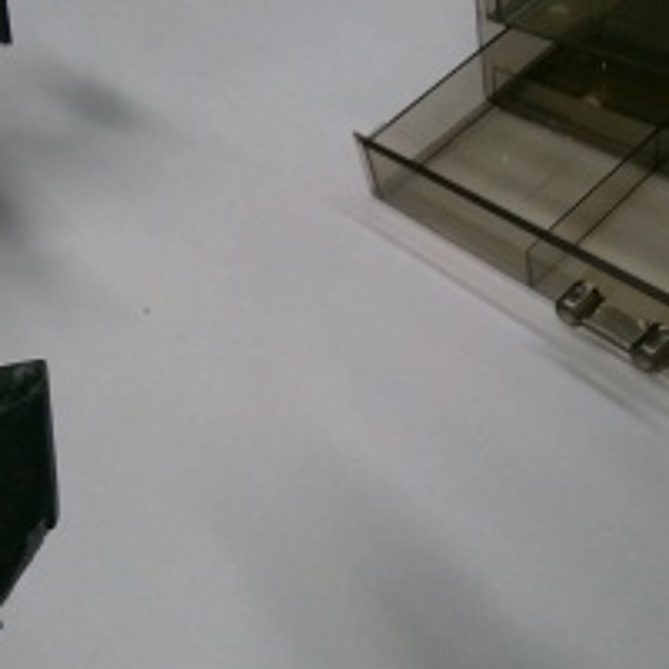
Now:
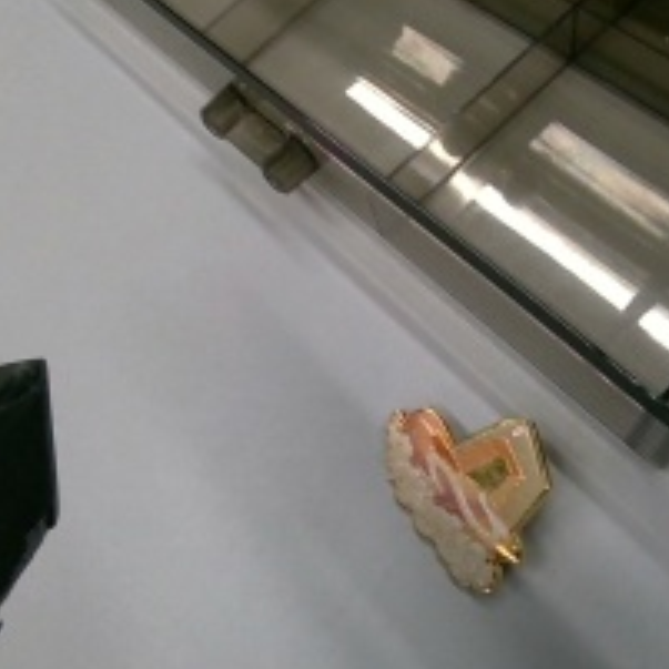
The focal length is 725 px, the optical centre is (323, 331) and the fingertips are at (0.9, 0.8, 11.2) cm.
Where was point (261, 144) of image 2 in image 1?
[627, 330]
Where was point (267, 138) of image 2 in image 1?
[629, 326]
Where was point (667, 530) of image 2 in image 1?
out of view
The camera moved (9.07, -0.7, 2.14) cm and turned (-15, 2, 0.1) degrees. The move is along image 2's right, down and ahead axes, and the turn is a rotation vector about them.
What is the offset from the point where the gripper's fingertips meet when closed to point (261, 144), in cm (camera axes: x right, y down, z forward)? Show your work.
In image 1: (627, 330)
Lens distortion: small
Corrected for the turn = (627, 330) rotated by (15, -2, -0.1) degrees = (608, 137)
Parallax in x = 608 - 261 = 347 px
Pixels from centre = 608 - 323 = 285 px
Depth = (focal length · move right - pixels from centre · move ahead) / parallax = (725 · 9.07 - 285 · 2.14) / 347 = (6575.75 - 609.9) / 347 = 5965.85 / 347 = 17.2 cm
Right of the camera = (x - centre x) · depth / focal length = (261 - 323) · 17.2 / 725 = -1.5 cm
Down from the camera = (y - centre y) · depth / focal length = (144 - 331) · 17.2 / 725 = -4.4 cm
From the fingertips = (right, down, depth) - fingertips = (-1.5, -4.4, 17.2) - (0.9, 0.8, 11.2) = (-2.4, -5.2, 6.0) cm
Between the fingers? no
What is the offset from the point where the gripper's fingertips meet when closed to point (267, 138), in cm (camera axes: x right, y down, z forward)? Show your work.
In image 1: (629, 326)
Lens distortion: small
Corrected for the turn = (629, 326) rotated by (15, -2, -0.1) degrees = (610, 132)
Parallax in x = 610 - 267 = 343 px
Pixels from centre = 610 - 323 = 287 px
Depth = (focal length · move right - pixels from centre · move ahead) / parallax = (725 · 9.07 - 287 · 2.14) / 343 = (6575.75 - 614.18) / 343 = 5961.57 / 343 = 17.4 cm
Right of the camera = (x - centre x) · depth / focal length = (267 - 323) · 17.4 / 725 = -1.3 cm
Down from the camera = (y - centre y) · depth / focal length = (138 - 331) · 17.4 / 725 = -4.6 cm
From the fingertips = (right, down, depth) - fingertips = (-1.3, -4.6, 17.4) - (0.9, 0.8, 11.2) = (-2.2, -5.4, 6.2) cm
Between the fingers? no
